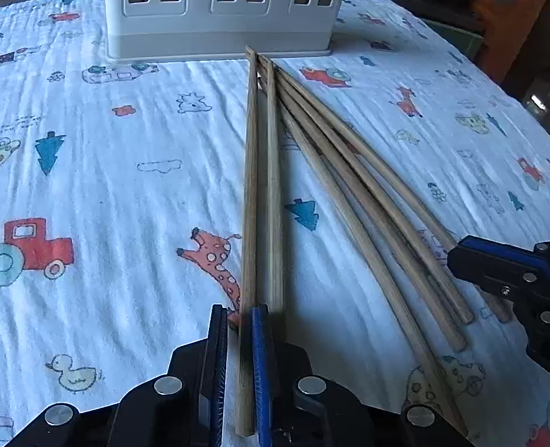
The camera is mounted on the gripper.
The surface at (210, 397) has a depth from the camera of 2.8 inches.
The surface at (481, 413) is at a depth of 5.0 inches.
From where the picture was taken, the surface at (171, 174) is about 6.6 inches away.
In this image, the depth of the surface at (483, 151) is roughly 10.1 inches.
